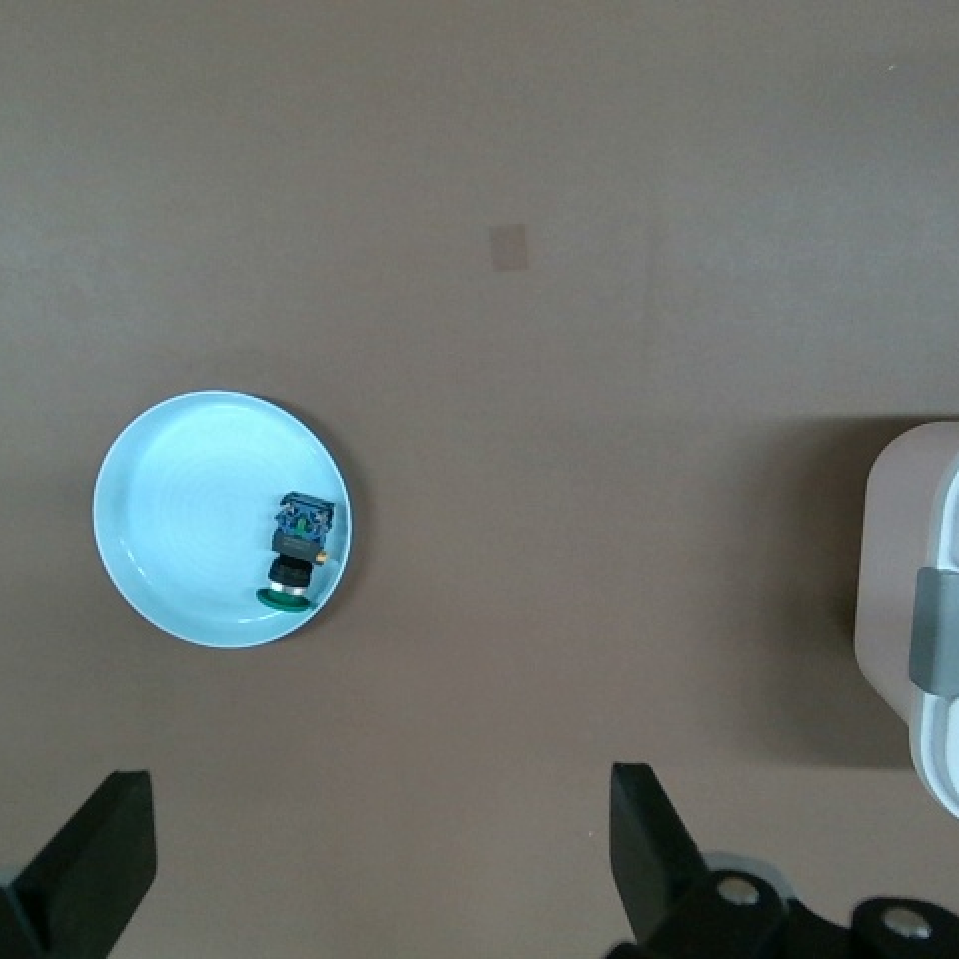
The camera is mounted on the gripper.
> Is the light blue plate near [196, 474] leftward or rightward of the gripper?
left
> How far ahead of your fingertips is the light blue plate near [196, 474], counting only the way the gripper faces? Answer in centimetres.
39.5 centimetres
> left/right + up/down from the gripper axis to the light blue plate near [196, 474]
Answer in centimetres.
left by 16.2 centimetres; up by 3.8 centimetres
